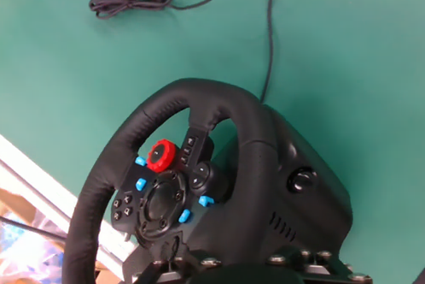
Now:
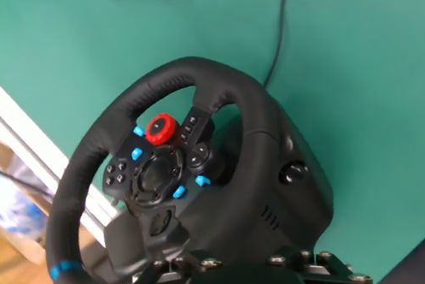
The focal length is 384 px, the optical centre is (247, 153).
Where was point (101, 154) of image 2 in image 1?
[108, 190]
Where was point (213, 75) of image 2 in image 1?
[204, 93]
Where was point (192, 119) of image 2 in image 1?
[190, 140]
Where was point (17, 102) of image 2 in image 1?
[25, 152]
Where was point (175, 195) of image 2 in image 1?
[181, 220]
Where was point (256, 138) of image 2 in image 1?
[252, 147]
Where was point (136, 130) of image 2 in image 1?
[137, 160]
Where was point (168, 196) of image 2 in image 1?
[174, 222]
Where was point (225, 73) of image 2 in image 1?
[215, 88]
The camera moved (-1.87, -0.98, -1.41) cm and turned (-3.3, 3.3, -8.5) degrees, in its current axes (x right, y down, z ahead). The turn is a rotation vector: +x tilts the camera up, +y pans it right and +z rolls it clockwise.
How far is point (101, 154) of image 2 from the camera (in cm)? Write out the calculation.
Same point in image 1: (108, 190)
Lens distortion: small
Without the rotation = (108, 190) rotated by (3.3, -3.3, 8.5) degrees = (80, 145)
Shift in x = 80 − 101 = -21 px
Pixels from centre = 80 − 247 = -167 px
Depth = (focal length × move right − pixels from centre × move ahead) ÷ shift = (384 × (-1.87) − (-167) × (-1.41)) ÷ (-21) = (-718.08 − 235.47) ÷ (-21) = -953.55 ÷ (-21) = 45.4 cm
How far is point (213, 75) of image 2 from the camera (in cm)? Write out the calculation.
Same point in image 1: (204, 93)
Lens distortion: small
Without the rotation = (204, 93) rotated by (3.3, -3.3, 8.5) degrees = (192, 62)
Shift in x = 192 − 213 = -21 px
Pixels from centre = 192 − 247 = -55 px
Depth = (focal length × move right − pixels from centre × move ahead) ÷ shift = (384 × (-1.87) − (-55) × (-1.41)) ÷ (-21) = (-718.08 − 77.55) ÷ (-21) = -795.63 ÷ (-21) = 37.9 cm
